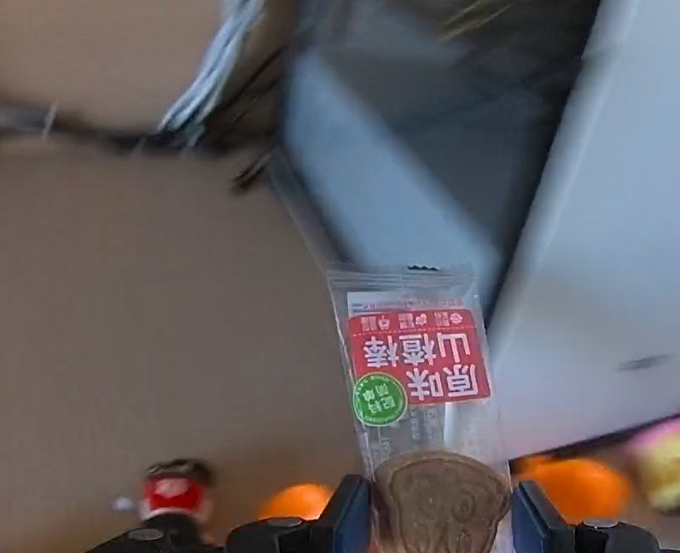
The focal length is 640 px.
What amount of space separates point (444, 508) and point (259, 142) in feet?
1.481

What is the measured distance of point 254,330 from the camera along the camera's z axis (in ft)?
1.243

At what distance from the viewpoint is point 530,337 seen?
261 millimetres

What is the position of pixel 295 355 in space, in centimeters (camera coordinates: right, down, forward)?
(-2.5, 4.4, 36.5)

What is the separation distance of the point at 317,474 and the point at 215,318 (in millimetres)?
129

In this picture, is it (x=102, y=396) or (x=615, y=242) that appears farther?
(x=102, y=396)

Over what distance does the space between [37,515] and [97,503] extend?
3.0 centimetres

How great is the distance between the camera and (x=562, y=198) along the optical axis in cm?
22.1

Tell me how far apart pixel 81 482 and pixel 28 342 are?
10.7 cm

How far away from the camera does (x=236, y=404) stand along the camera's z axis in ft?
1.078

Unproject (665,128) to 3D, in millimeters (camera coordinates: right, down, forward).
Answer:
(120, -59, 217)

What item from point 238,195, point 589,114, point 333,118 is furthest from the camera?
point 238,195

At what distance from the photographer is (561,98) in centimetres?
19.4

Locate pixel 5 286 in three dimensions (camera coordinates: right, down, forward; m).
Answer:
(-0.219, 0.001, 0.381)

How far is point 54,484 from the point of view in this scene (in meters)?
0.271

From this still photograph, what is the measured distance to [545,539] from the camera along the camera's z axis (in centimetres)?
10.0

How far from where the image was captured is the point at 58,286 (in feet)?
1.275

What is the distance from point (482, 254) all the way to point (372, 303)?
0.094 metres

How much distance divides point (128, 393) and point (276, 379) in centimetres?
8.1

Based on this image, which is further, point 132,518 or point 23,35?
point 23,35

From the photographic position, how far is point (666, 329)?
296 millimetres

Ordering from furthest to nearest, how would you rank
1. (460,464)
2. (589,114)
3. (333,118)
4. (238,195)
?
(238,195) > (333,118) > (589,114) > (460,464)

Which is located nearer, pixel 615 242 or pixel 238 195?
pixel 615 242
